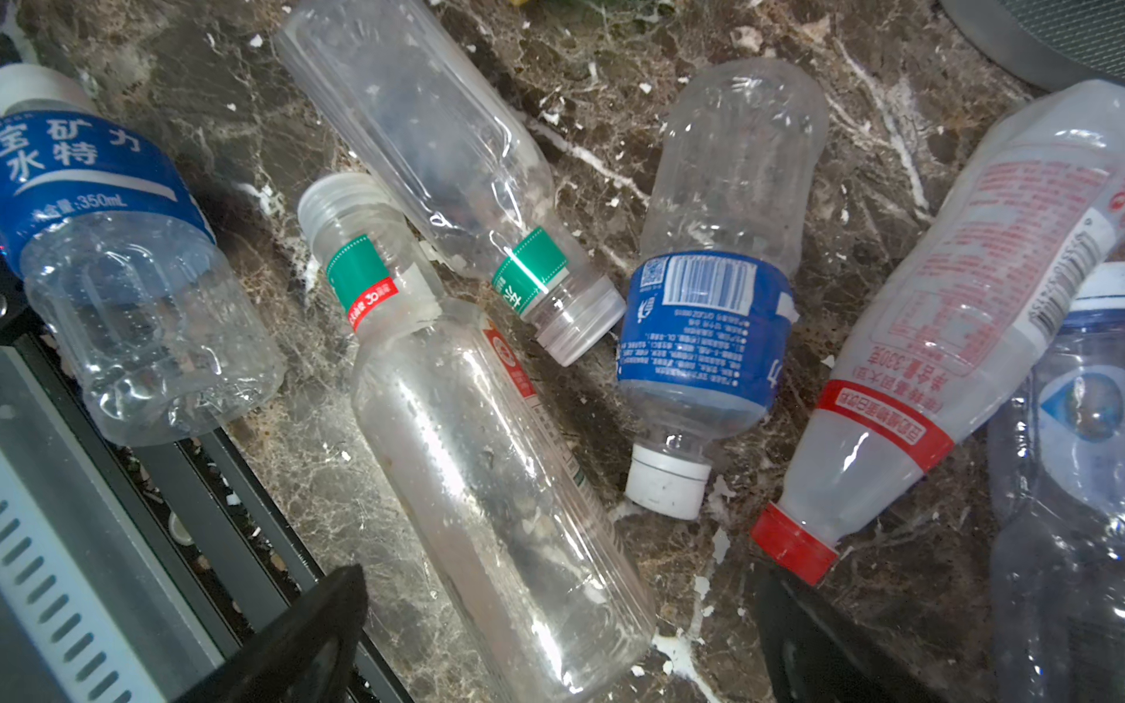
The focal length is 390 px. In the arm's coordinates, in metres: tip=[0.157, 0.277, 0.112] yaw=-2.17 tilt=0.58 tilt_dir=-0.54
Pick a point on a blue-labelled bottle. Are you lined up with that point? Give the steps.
Blue-labelled bottle: at (706, 340)
Where the gripper would land: (557, 541)
Error right in the image ≈ 0.052 m
Error up in the image ≈ 0.062 m
Image right, in the arm's axes = (cos(yaw), sin(yaw)) = (cos(-2.17), sin(-2.17)) = (-0.564, -0.826)
Image up, in the arm's axes = (-sin(yaw), cos(yaw)) = (0.826, -0.564)
Move = error right × image right + error up × image up = 0.052 × (-0.564, -0.826) + 0.062 × (0.826, -0.564) = (0.022, -0.078) m
New position = tip + move = (0.157, 0.277) + (0.022, -0.078) = (0.179, 0.199) m
Length of the move = √(0.022² + (-0.078)²) = 0.081 m
Lined up (within 0.02 m)? 0.081 ≥ 0.02, so no
